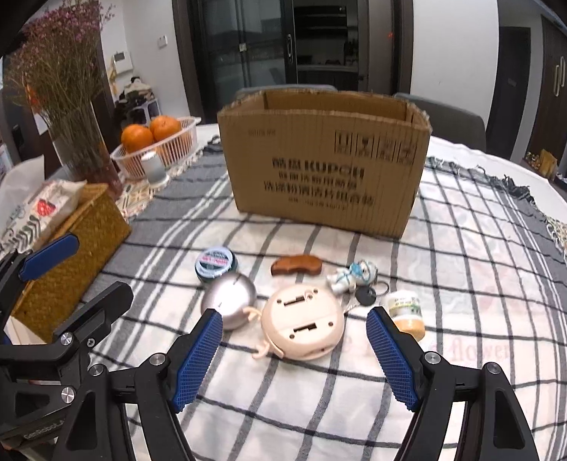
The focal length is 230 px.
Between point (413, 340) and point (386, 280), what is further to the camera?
point (386, 280)

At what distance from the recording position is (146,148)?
1.456 feet

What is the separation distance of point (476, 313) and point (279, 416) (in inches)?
9.14

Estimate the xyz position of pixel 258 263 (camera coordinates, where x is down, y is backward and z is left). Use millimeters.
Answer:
(38, -269, 29)

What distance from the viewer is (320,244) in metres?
0.28

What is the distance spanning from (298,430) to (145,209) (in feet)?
1.37

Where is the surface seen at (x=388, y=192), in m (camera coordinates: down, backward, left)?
(-0.043, -0.232, -0.112)

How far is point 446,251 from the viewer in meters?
0.25

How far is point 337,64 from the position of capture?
2769 millimetres

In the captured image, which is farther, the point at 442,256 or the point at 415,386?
the point at 442,256

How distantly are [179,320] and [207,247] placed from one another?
106 mm

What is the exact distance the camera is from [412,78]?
102.6 cm

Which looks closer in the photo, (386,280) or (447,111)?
(386,280)

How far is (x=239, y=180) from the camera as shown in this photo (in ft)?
0.98

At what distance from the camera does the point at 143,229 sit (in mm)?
341

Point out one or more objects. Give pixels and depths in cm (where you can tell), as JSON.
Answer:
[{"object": "printed cloth", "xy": [41, 213]}, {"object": "small jar", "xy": [404, 310], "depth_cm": 16.6}, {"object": "silver egg-shaped case", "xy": [229, 300], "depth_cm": 20.3}, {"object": "open cardboard box", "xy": [322, 170], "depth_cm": 24.5}, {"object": "round tin", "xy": [216, 262], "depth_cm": 25.2}, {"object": "round cream gadget", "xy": [303, 322], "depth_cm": 17.6}]

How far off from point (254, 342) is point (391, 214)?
20.3 cm

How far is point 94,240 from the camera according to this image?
26.7 cm
